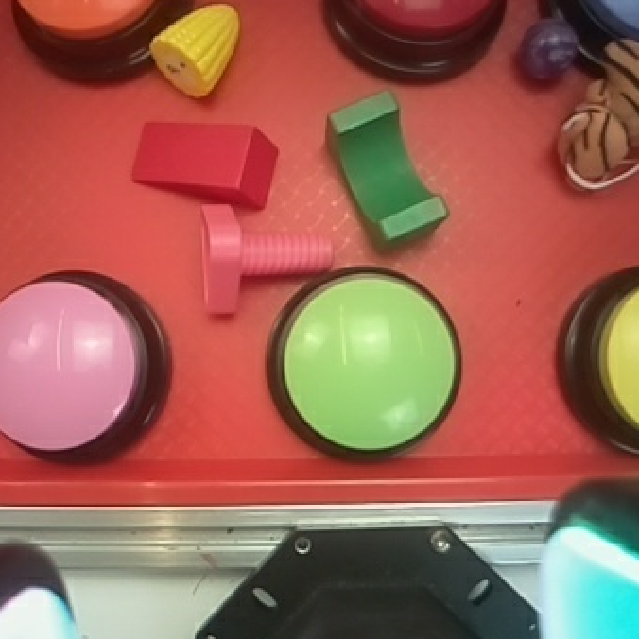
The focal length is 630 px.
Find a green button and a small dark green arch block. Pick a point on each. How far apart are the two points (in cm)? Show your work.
Green button: at (363, 360), depth ≈ 25.8 cm
Small dark green arch block: at (388, 169), depth ≈ 28.3 cm
Gap in the image plane ≈ 8.8 cm
Depth gap = 28.3 - 25.8 = 2.5 cm
Straight-line distance = sqrt(gap in the image plane^2 + depth gap^2) = sqrt(8.8^2 + 2.5^2) = 9.1 cm
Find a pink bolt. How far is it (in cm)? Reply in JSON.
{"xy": [252, 256], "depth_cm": 26.9}
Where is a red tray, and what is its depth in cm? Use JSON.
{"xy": [500, 292], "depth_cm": 29.2}
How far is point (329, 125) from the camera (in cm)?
27.0
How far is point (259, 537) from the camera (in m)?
0.291
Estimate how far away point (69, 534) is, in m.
0.290
